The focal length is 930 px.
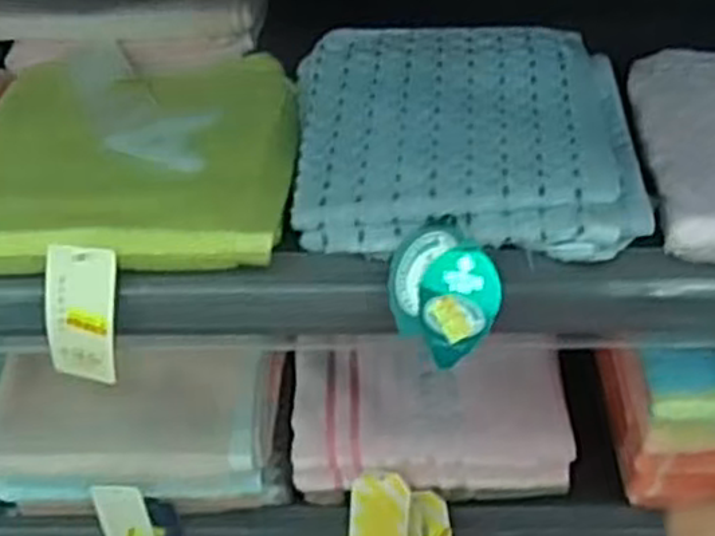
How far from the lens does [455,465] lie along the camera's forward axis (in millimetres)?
612

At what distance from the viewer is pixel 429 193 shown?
0.48 m

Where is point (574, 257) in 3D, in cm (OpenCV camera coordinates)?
(11.1, -0.6, 46.8)

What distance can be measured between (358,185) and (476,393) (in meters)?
0.19

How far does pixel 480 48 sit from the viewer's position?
568 millimetres

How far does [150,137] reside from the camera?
21.35 inches

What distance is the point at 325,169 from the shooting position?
0.51 metres

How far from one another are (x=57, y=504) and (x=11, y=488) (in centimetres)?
3.4

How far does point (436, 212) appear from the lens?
0.48m

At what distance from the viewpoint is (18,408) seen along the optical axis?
66.0 centimetres

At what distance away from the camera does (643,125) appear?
52.2 cm

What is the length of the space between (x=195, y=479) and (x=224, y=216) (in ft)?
0.72

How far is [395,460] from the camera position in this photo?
2.018 ft

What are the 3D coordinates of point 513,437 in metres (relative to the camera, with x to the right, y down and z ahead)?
(0.102, 0.108, 0.607)

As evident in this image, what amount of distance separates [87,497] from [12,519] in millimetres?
74

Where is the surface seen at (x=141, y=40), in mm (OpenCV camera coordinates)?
(-139, -149, 605)
